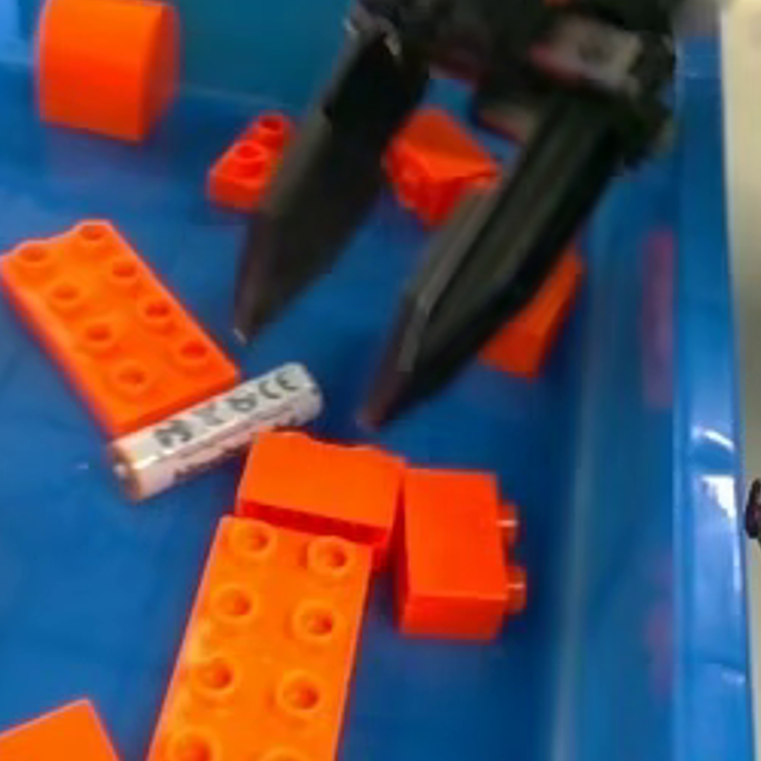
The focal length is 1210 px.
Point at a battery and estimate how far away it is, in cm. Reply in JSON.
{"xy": [211, 433], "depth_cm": 23.9}
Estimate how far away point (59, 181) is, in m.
0.32
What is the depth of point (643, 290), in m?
0.24
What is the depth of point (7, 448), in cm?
25.4
